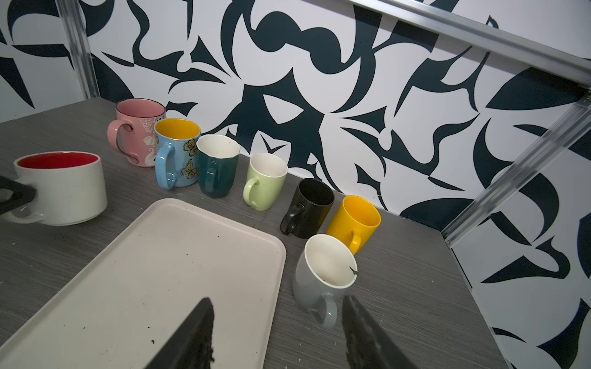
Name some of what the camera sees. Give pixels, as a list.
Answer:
- grey mug (323, 275)

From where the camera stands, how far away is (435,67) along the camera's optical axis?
453 millimetres

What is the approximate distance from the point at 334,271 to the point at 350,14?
48.7cm

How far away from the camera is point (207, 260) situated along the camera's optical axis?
0.35 metres

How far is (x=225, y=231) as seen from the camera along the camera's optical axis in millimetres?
406

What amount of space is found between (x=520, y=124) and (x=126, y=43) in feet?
3.31

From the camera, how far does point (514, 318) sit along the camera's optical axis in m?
0.43

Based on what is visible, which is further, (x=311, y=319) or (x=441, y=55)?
(x=441, y=55)

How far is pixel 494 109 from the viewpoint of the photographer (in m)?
0.47

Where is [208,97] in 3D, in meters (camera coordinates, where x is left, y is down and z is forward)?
(0.214, -0.243, 0.604)

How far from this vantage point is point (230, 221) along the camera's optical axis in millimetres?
415

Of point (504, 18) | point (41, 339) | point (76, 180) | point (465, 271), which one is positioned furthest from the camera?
point (465, 271)

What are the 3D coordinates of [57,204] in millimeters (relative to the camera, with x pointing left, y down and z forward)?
(301, 22, 277)

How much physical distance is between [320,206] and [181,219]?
10.53 inches

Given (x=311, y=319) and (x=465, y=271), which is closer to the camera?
(x=311, y=319)

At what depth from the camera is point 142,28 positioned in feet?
1.79

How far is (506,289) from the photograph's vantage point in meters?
0.46

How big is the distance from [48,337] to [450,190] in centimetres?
83.3
